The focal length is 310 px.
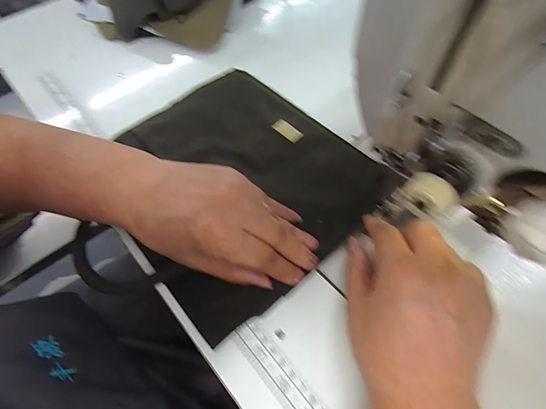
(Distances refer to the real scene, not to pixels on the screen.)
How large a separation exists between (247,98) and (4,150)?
22.1 cm

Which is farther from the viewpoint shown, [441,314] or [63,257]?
[63,257]

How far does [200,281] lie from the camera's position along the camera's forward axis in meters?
0.245

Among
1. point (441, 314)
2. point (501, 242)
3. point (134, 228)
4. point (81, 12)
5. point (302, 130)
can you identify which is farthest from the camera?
point (81, 12)

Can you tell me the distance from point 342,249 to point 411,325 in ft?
0.308

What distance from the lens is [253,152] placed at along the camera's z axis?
315mm

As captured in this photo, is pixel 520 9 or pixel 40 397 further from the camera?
pixel 40 397

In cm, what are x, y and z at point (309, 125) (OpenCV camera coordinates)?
(3.9, -8.7, 34.0)

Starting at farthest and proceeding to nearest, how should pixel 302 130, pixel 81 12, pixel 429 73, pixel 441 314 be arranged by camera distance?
pixel 81 12 → pixel 302 130 → pixel 441 314 → pixel 429 73

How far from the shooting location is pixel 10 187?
22.4cm

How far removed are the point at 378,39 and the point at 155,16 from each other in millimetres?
364

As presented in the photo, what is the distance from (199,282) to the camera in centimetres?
24.5

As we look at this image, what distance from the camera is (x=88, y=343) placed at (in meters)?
0.244

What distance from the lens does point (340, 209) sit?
28.3 cm

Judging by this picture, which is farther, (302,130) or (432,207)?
(302,130)

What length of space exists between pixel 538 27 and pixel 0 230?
2.428 ft

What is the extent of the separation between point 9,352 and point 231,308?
5.50 inches

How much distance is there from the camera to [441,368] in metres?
0.169

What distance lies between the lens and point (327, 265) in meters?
0.257

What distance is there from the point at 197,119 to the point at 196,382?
0.276 meters

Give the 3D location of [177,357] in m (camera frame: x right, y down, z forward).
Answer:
(-0.098, 0.156, 0.319)

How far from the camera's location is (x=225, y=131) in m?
0.328

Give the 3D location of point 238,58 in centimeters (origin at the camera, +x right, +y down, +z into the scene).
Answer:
(-4.9, -21.0, 44.8)
